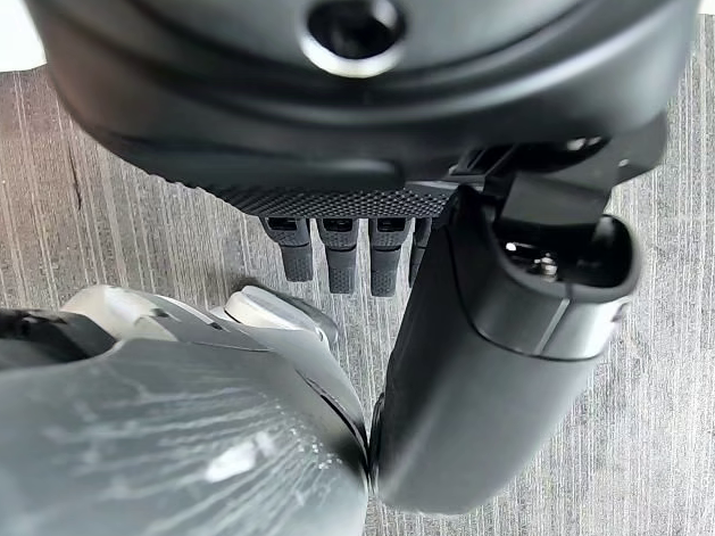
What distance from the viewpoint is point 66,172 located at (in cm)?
57.0

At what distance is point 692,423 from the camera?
601mm

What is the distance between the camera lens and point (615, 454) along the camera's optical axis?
0.597 metres

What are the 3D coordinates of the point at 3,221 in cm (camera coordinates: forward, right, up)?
(57.2, -56.7, 7.4)

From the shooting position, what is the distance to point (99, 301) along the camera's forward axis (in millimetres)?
102

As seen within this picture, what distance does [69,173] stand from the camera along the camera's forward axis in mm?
570

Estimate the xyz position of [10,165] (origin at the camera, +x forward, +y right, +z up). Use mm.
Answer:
(570, -551, 162)

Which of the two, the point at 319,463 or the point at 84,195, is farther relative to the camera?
the point at 84,195

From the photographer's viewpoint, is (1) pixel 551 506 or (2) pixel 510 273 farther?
(1) pixel 551 506

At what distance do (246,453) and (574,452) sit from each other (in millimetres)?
728

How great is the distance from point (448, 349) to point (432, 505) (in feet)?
0.177

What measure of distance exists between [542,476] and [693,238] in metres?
0.497

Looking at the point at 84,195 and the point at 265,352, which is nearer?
the point at 265,352

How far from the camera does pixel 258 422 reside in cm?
8.0

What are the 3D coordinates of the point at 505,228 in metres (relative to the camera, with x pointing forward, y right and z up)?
(0.057, 0.025, 0.007)

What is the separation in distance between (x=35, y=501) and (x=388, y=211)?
9.0 cm

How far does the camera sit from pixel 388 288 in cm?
21.5

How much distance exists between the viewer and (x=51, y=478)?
4.9 centimetres

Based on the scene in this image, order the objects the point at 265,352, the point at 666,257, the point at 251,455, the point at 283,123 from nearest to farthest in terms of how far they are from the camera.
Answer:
the point at 283,123, the point at 251,455, the point at 265,352, the point at 666,257

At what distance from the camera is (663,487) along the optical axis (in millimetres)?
612

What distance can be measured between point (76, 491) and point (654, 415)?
2.744 ft

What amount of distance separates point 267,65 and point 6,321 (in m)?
0.078

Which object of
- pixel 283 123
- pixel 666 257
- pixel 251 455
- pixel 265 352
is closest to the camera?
pixel 283 123
